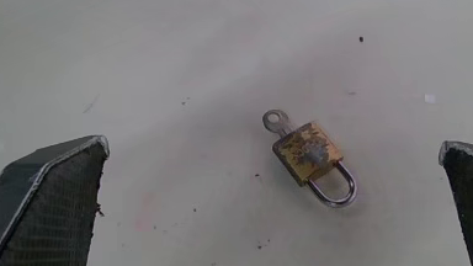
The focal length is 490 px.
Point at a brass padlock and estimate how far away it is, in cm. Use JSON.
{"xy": [304, 148], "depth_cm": 22.2}
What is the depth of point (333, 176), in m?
0.217
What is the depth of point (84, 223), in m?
0.089
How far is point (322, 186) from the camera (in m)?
0.214
